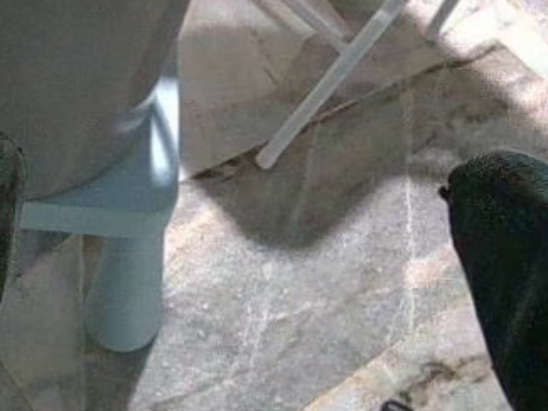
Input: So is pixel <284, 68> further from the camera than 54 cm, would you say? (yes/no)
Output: Yes.
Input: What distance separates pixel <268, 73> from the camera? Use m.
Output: 1.017 m.
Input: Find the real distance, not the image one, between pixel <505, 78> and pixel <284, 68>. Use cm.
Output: 38.0 cm.
